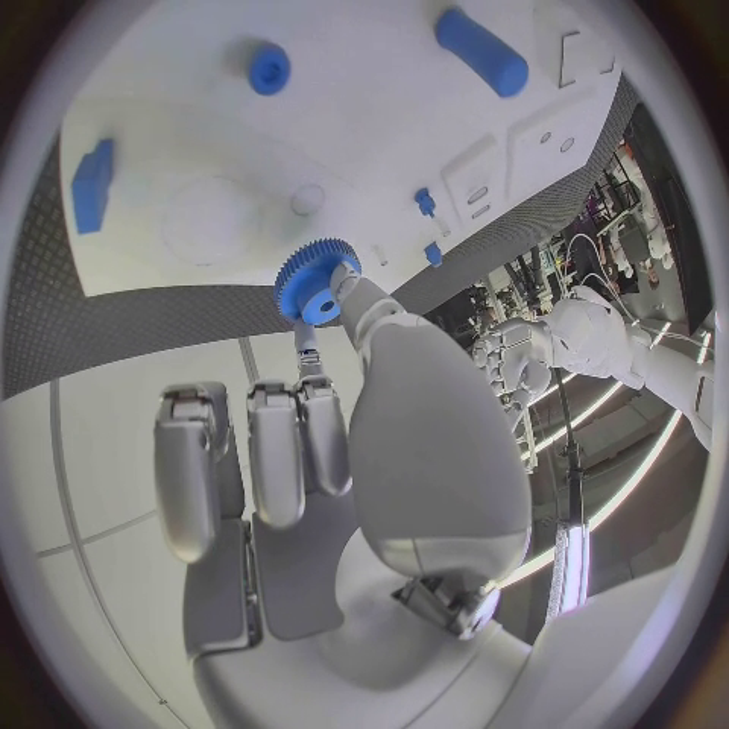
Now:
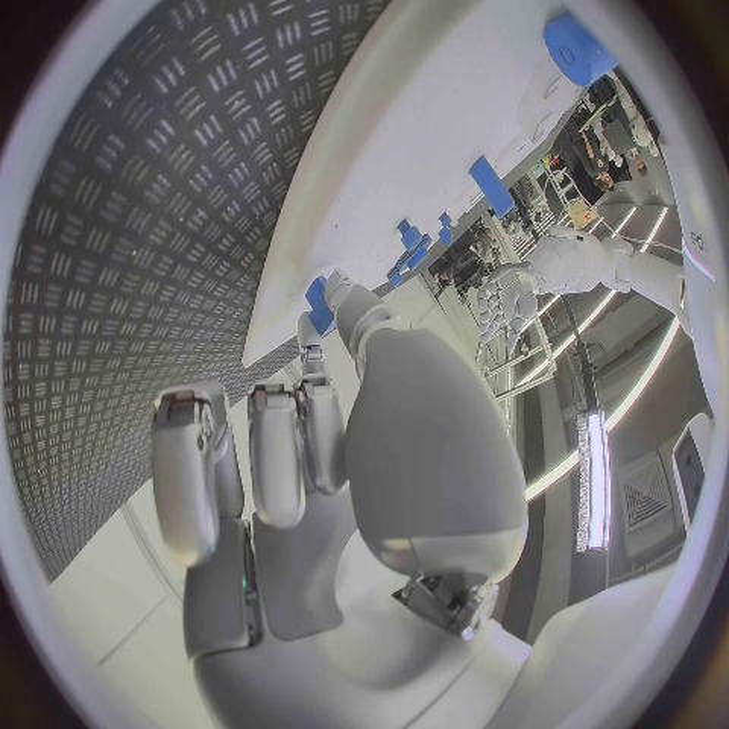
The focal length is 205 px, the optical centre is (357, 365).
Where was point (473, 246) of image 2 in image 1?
[472, 319]
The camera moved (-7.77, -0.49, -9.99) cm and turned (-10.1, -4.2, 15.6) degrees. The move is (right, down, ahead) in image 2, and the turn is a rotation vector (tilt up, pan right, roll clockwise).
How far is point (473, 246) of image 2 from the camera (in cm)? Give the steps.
In image 1: (472, 319)
Lens distortion: too large to triangulate
Estimated depth ≈ 155.7 cm
